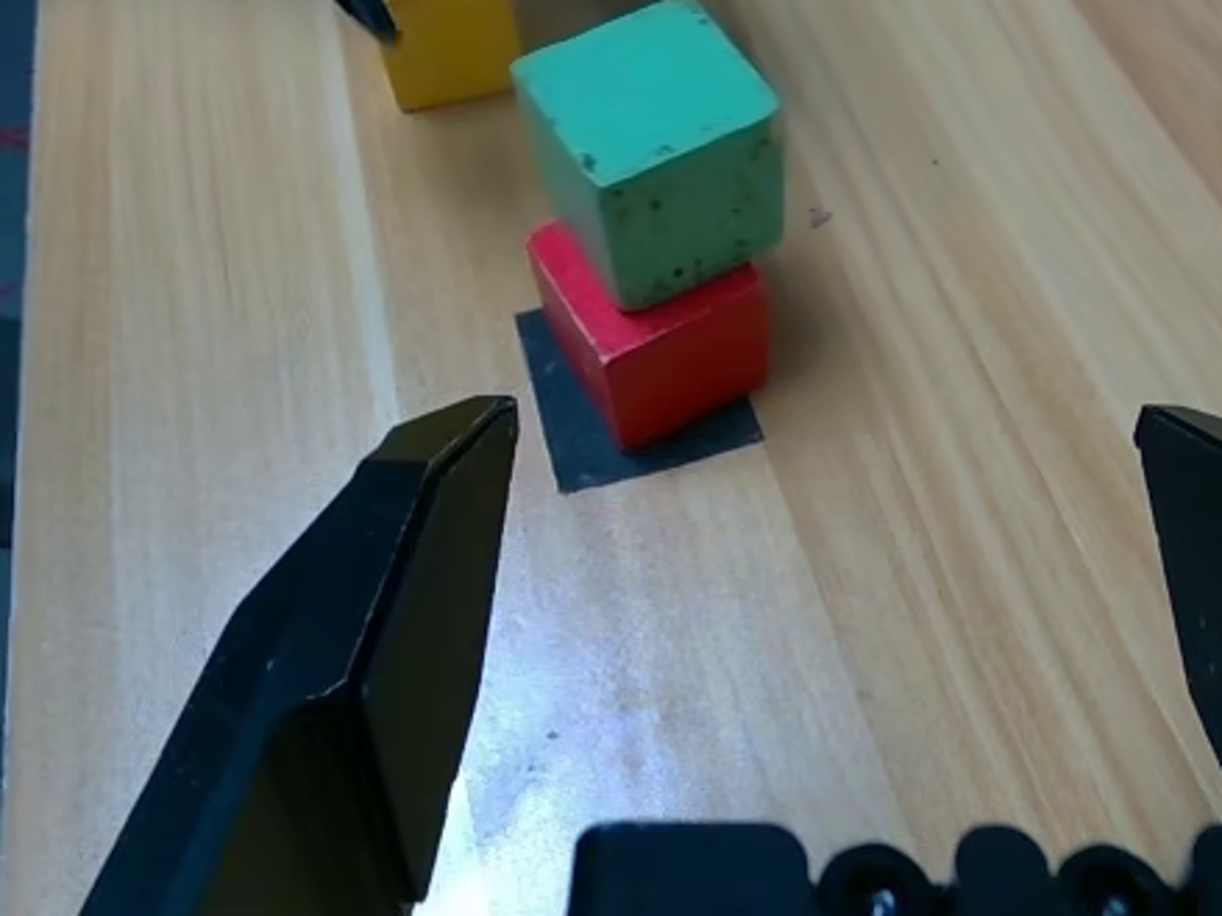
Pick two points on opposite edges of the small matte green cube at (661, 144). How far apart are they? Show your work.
Real size ≈ 5.5 cm
Edge pixels: (614, 23), (714, 277)
Size in the image = √((714 - 614)² + (277 - 23)²) = 273 px
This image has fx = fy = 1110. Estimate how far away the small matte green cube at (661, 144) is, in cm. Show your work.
Distance = focal length · real size / size in the image = 1110 · 5.5 / 273 = 22.4 cm
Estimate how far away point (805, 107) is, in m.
0.322
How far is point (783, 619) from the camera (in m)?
0.234
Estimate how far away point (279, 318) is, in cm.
28.4
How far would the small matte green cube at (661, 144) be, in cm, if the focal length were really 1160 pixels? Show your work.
Distance = focal length · real size / size in the image = 1160 · 5.5 / 273 = 23.4 cm
